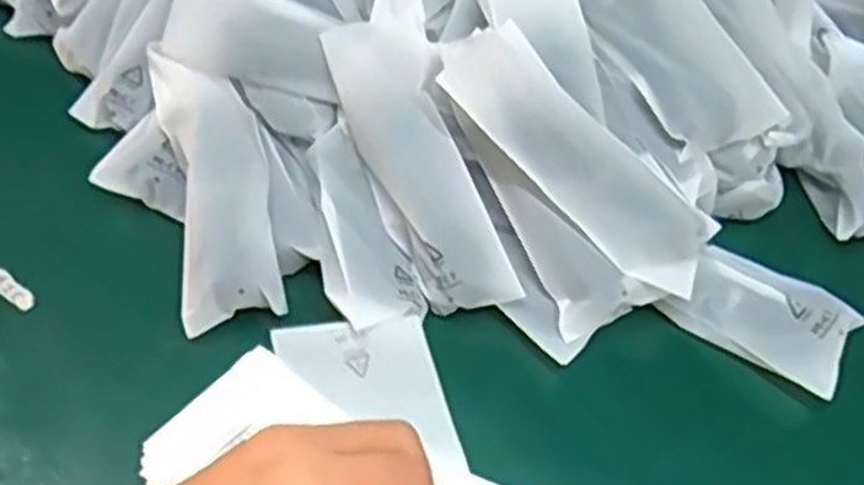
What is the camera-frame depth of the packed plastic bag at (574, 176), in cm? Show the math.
Opposite edges: (452, 45), (693, 284)
Actual size across the line of sight ≈ 16.0 cm
Apparent size = √((693 − 452)² + (284 − 45)²) = 339 px
Focal length ≈ 890 px
Depth = focal length × actual size / apparent size = 890 × 16.0 / 339 = 42.0 cm
